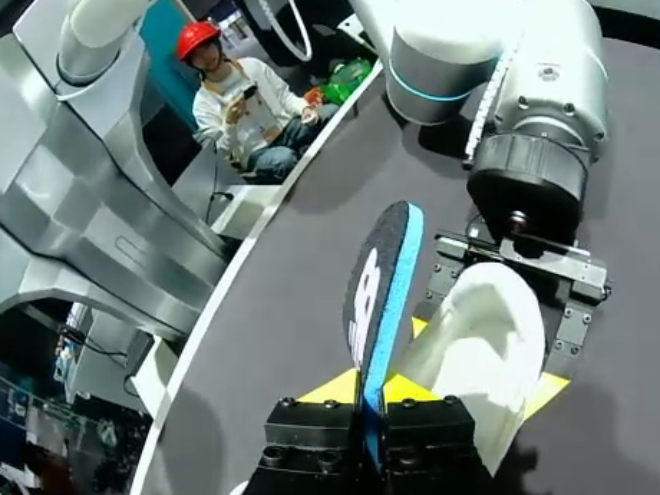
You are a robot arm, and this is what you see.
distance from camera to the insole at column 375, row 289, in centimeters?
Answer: 11.3 cm
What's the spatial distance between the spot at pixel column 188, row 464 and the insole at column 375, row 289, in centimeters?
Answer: 37.2 cm
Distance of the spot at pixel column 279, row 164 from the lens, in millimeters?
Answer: 1278 mm
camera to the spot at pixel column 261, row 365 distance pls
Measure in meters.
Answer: 0.317 m
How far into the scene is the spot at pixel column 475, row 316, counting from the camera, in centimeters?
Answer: 13.0 cm
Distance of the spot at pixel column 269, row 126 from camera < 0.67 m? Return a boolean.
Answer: false
